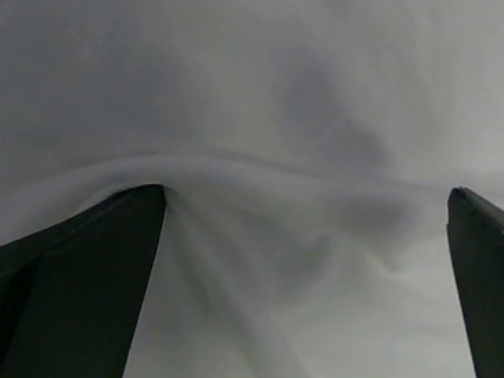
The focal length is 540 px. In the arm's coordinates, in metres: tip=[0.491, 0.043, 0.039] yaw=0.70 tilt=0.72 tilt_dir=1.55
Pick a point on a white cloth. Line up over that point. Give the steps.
White cloth: pixel (313, 14)
Where the gripper would land: (272, 168)
Gap right in the picture ~ 0.015 m
Gap up in the picture ~ 0.045 m
Picture right, in the arm's axes = (cos(yaw), sin(yaw)) = (cos(0.70), sin(0.70)) = (0.765, 0.644)
Picture up, in the arm's axes = (-sin(yaw), cos(yaw)) = (-0.644, 0.765)
Move = gap right * picture right + gap up * picture up = 0.015 * (0.765, 0.644) + 0.045 * (-0.644, 0.765) = (-0.018, 0.044) m
Goal = tip + move = (0.491, 0.043) + (-0.018, 0.044) = (0.473, 0.087) m
Distance to move = sqrt((-0.018)**2 + 0.044**2) = 0.048 m
Lined up to begin with (within 0.02 m)? 0.048 >= 0.02, so no
